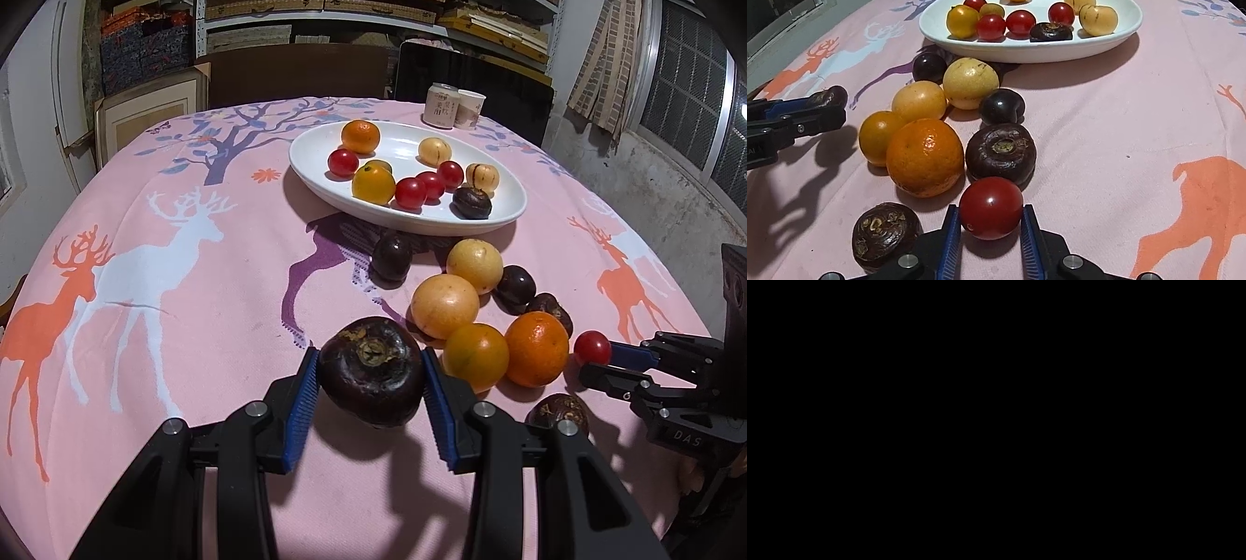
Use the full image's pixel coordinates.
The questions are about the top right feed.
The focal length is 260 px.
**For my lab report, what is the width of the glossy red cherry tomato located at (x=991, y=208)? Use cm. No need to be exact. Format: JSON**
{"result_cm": 3}

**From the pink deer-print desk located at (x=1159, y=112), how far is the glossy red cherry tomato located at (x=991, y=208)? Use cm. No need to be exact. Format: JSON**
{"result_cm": 15}

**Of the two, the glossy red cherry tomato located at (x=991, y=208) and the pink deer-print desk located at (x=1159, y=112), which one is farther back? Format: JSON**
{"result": "pink deer-print desk"}

